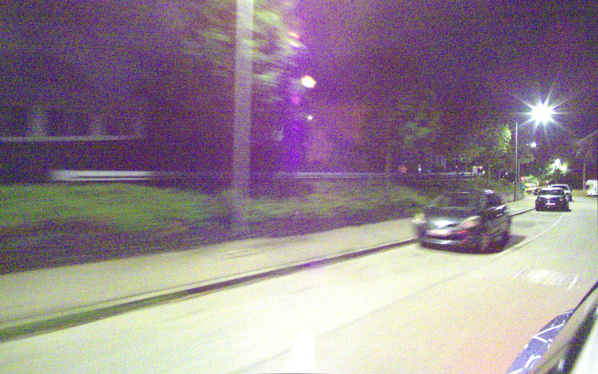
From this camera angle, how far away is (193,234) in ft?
24.7

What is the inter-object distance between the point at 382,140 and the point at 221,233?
12.5 meters

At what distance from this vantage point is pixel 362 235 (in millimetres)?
8935

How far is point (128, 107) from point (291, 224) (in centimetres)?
1355

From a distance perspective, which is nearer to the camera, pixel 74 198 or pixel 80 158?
pixel 74 198

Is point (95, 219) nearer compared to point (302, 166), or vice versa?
point (95, 219)

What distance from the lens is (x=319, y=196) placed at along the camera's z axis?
42.6 feet

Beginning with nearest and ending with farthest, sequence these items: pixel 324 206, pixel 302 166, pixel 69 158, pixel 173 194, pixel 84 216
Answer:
pixel 84 216 < pixel 173 194 < pixel 324 206 < pixel 69 158 < pixel 302 166

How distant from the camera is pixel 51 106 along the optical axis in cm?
1572

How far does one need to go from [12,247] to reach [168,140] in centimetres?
1410

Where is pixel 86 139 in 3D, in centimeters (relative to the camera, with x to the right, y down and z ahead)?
(-1125, -228, 1667)

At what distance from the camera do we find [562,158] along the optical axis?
72.8m

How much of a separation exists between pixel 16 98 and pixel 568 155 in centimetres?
9641

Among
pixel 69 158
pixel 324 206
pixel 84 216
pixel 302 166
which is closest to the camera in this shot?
pixel 84 216

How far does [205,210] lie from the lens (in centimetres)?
879

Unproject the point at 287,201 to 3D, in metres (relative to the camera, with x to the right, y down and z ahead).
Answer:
(-0.25, 0.62, 10.94)

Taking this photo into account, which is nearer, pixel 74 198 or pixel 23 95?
pixel 74 198

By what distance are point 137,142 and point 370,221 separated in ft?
46.3

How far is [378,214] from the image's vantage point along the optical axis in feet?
42.6

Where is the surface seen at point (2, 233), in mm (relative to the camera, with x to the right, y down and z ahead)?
(-5430, 901, 5739)

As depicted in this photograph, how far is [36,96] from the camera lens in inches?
605

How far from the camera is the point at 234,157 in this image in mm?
21907

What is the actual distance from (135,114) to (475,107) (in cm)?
2261
